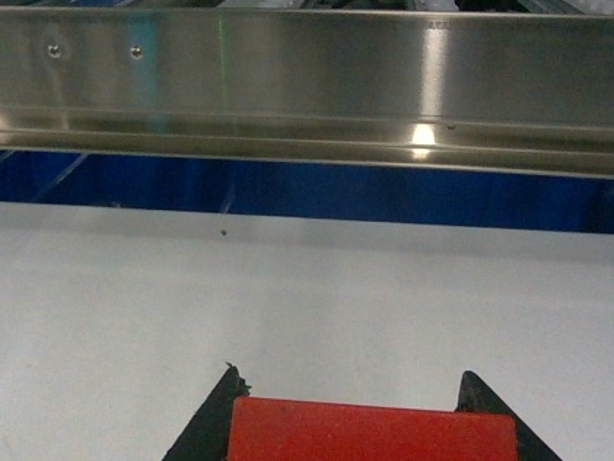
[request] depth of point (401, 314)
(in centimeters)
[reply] That's 40.5 centimeters.
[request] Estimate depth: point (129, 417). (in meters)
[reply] It's roughly 0.343 meters from the lens.
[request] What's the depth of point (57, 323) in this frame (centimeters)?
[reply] 40.4 centimeters, roughly.
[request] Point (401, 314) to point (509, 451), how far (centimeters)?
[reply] The distance is about 33.7 centimeters.
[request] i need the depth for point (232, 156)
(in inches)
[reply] Looks like 16.2 inches.
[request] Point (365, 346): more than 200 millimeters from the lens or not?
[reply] yes
